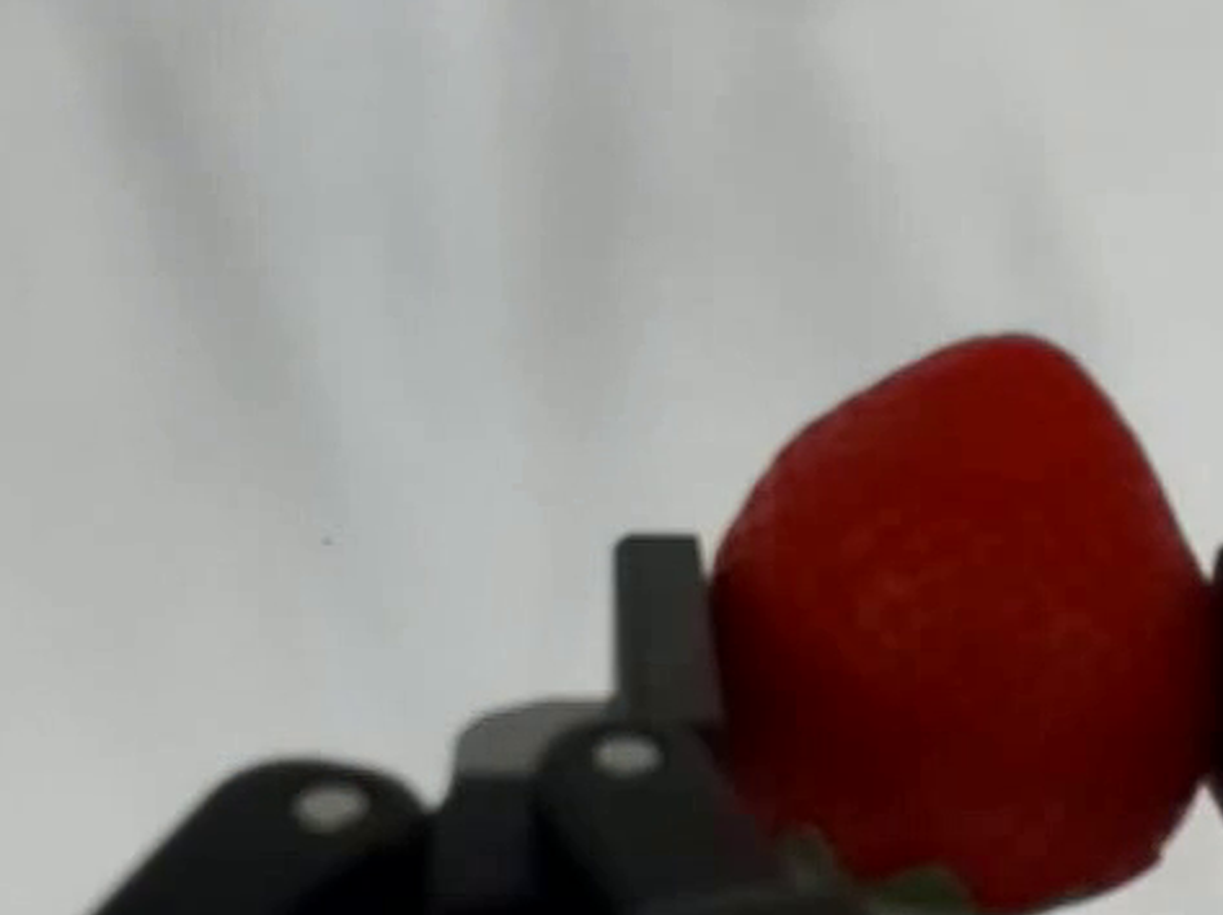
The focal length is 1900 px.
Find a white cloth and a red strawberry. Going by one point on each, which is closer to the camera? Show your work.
White cloth: pixel (223, 40), depth ≈ 24.5 cm
Red strawberry: pixel (957, 588), depth ≈ 15.5 cm
Depths: 15.5 < 24.5
Answer: red strawberry
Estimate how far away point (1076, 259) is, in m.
0.257
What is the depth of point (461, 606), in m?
0.284
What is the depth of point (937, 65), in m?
0.246
